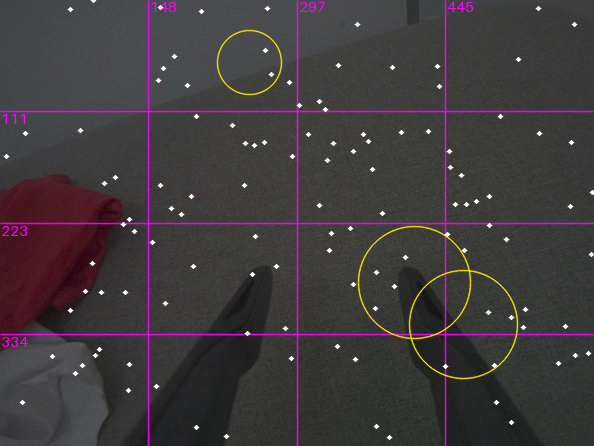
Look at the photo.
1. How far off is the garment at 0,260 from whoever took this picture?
20.9 cm
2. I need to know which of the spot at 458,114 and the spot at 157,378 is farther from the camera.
the spot at 458,114
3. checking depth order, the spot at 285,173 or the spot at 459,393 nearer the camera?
the spot at 459,393
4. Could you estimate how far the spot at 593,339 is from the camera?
12.8 cm
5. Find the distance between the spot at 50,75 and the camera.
50.0 cm
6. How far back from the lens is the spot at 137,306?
20.6 cm
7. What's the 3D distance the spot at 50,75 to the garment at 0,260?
42.0 cm
